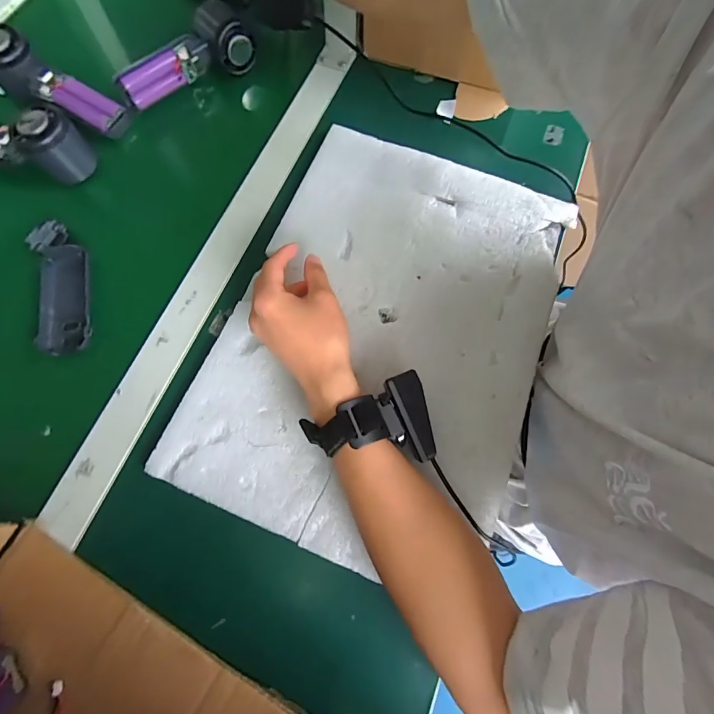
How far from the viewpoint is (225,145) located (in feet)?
1.762

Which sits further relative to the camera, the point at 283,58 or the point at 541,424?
the point at 283,58

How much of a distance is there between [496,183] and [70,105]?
468 mm

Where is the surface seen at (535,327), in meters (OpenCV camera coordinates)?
(0.166, -0.028, 0.362)

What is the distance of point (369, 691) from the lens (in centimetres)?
28.7

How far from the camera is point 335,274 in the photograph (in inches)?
15.06

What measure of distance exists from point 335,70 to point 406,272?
29.1 centimetres

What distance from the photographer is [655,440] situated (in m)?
0.206

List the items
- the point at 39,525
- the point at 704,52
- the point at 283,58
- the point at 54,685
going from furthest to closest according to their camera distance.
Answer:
the point at 283,58
the point at 39,525
the point at 54,685
the point at 704,52

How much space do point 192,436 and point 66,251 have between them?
0.740ft

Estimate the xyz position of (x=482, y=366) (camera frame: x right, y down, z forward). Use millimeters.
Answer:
(114, 9, 354)

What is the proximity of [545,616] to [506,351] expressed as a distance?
0.203m

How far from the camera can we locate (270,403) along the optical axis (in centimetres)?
34.2

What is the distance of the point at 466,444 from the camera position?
33.5 cm

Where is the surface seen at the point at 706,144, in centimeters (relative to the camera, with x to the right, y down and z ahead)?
(17.5, -10.6, 19.6)

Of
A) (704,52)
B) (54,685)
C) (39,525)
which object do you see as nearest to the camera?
(704,52)

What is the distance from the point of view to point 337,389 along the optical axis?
0.288m

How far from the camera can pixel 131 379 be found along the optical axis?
0.354 metres

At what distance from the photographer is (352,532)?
0.311 metres

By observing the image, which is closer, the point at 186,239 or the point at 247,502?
the point at 247,502

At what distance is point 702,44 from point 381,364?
275 mm

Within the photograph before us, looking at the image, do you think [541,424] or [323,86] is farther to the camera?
[323,86]

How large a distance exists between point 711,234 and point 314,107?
43.3 cm
